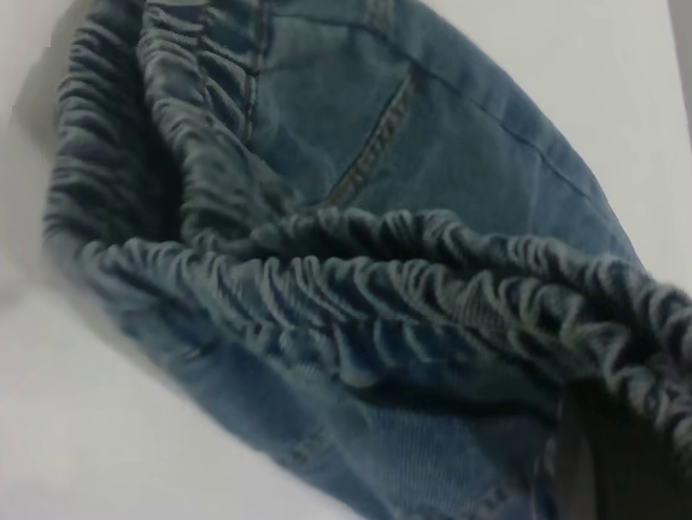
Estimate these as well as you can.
Which would the camera see as farther away: the spot at pixel (649, 463) or the spot at pixel (4, 438)? Answer in JSON.
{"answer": "spot at pixel (4, 438)"}
In this picture, how far from the camera is the spot at pixel (610, 463)? Measure in cm. Answer in JSON.
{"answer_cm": 9.8}
From where this photo was taken, how far away is the spot at pixel (559, 39)? Measure in cm. Answer in JSON.
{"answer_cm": 38.8}
